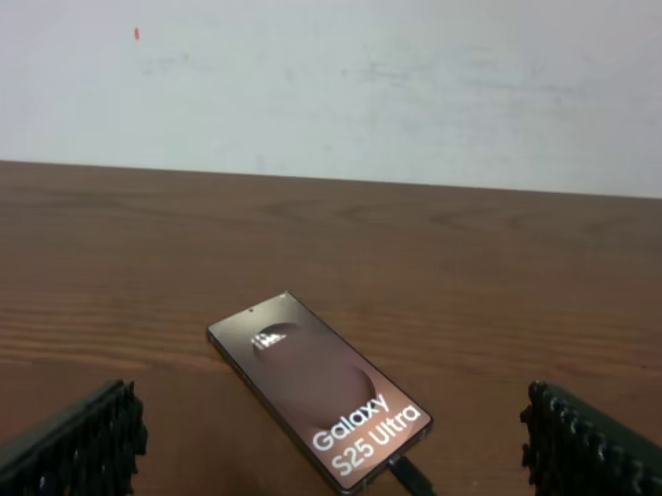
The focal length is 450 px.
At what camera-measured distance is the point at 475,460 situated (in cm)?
26.8

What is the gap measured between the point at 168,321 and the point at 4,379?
4.24 inches

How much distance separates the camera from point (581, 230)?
1.799ft

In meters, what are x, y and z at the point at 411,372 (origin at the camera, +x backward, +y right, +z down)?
(-0.326, 0.059, 0.092)

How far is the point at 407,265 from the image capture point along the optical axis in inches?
17.68

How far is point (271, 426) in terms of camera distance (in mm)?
280

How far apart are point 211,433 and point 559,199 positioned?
1.860 ft

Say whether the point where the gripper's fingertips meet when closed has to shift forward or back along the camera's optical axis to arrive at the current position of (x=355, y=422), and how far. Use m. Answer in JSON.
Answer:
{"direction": "forward", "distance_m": 0.182}

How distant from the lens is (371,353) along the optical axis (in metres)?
0.34

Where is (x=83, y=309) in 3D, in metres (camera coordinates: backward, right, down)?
(-0.359, -0.196, 0.049)

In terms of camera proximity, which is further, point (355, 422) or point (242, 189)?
point (242, 189)

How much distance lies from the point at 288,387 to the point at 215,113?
1.287 ft

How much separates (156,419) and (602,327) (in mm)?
366

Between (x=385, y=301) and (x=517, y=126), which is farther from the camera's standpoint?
(x=517, y=126)

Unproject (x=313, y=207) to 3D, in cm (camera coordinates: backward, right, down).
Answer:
(-54.3, -2.0, -4.9)

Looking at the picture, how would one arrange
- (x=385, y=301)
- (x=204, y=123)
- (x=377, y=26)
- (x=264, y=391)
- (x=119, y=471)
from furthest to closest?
(x=204, y=123)
(x=377, y=26)
(x=385, y=301)
(x=264, y=391)
(x=119, y=471)

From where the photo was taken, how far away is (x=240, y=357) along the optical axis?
1.035 ft

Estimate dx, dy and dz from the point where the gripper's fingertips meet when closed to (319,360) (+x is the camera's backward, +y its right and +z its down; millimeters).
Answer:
(-223, -10, 46)

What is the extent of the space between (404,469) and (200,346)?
0.17 m

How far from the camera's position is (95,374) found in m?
0.31

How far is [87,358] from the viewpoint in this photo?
31.6cm

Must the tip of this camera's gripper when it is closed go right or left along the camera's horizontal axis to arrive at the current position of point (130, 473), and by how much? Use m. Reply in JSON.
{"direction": "left", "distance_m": 0.044}

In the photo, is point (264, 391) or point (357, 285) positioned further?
point (357, 285)

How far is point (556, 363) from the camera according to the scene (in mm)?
345

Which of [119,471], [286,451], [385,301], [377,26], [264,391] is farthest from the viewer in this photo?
[377,26]

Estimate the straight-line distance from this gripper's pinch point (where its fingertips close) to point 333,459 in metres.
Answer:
0.18

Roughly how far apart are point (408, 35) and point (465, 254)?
0.27m
